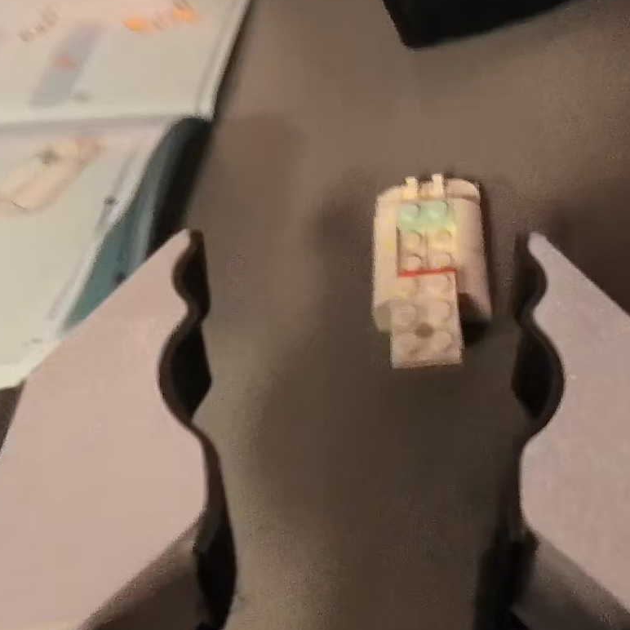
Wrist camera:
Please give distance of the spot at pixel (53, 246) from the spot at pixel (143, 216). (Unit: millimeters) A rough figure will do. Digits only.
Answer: 28
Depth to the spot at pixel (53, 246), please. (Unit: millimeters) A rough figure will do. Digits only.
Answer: 201
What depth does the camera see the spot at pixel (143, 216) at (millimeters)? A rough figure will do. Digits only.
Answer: 214
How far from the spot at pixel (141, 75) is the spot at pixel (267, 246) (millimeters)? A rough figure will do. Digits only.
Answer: 110
